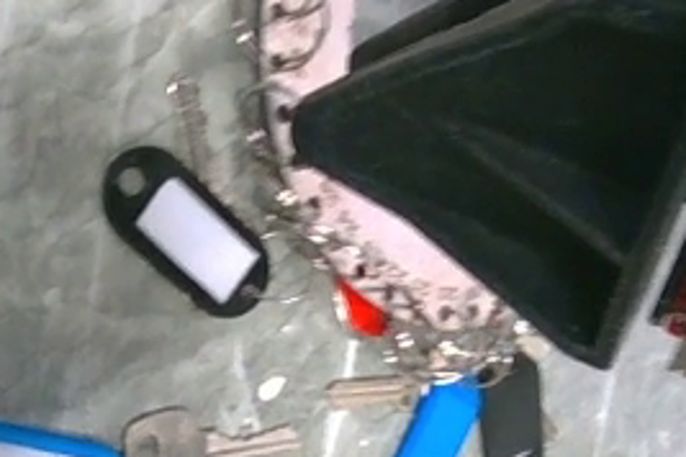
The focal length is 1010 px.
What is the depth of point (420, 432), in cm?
28.8
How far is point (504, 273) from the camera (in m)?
0.183
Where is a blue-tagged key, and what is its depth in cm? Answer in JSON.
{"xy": [448, 414], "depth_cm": 29.2}
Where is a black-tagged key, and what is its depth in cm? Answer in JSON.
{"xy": [163, 209], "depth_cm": 22.3}
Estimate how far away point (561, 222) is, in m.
0.168
